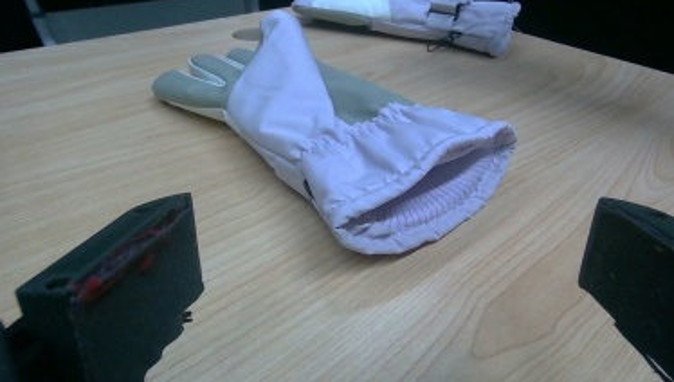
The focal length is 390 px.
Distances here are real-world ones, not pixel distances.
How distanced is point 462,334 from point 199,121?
0.716 feet

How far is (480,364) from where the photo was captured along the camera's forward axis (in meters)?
0.13

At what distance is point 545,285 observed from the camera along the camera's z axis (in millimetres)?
159

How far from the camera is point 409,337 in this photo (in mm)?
140

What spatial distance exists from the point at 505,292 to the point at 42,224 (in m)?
0.21

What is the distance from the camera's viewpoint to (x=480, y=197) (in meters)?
0.20

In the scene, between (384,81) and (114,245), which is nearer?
(114,245)

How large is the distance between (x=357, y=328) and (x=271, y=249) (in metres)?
0.06

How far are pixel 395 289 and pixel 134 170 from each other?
164mm

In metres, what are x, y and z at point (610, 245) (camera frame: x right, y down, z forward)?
(0.056, 0.011, 0.077)

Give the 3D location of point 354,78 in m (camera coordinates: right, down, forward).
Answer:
(0.012, -0.076, 0.265)

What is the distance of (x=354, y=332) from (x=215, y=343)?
5.0 centimetres

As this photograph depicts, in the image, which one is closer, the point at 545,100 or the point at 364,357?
the point at 364,357

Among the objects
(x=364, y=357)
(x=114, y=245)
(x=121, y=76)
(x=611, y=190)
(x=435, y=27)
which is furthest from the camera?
(x=435, y=27)

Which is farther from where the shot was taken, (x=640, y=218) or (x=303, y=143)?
(x=303, y=143)

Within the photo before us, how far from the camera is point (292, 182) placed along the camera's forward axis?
198 millimetres

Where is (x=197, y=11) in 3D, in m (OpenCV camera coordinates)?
(-0.556, -0.716, 1.580)

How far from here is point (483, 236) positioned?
0.18m

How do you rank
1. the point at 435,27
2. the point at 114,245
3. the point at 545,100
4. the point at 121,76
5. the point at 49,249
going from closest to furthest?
the point at 114,245, the point at 49,249, the point at 545,100, the point at 121,76, the point at 435,27

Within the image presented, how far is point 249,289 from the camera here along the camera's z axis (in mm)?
159

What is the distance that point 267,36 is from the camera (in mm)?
247

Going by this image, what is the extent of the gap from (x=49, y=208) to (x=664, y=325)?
0.797 ft

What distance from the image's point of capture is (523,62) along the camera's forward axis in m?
0.37
